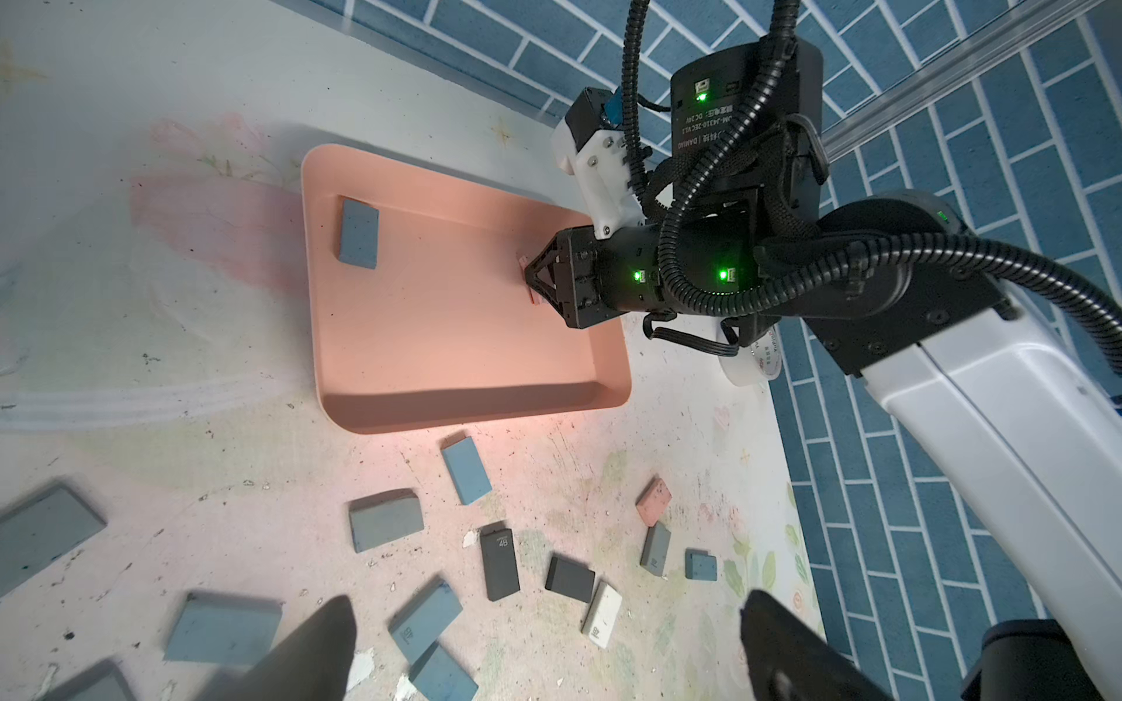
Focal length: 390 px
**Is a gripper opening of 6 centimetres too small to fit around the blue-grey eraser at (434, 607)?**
no

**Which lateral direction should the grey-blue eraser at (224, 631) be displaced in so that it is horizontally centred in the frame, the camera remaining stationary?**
right

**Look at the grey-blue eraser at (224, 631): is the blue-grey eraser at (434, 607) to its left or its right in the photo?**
right

